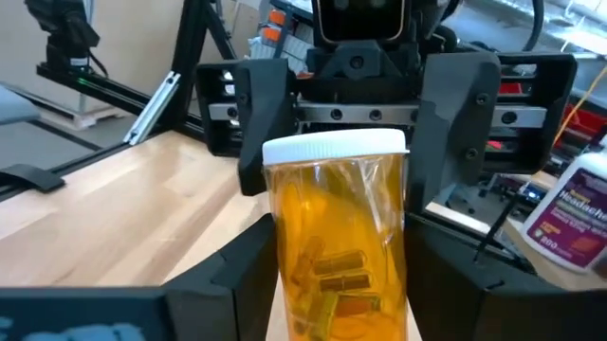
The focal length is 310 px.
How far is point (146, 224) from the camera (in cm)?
34.8
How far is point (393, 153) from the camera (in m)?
0.090
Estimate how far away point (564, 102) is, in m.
0.137
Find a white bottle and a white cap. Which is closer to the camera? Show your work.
White bottle: pixel (563, 231), depth: about 27.6 cm
White cap: pixel (357, 142), depth: about 8.6 cm
Depths: 8.6 < 27.6
Answer: white cap
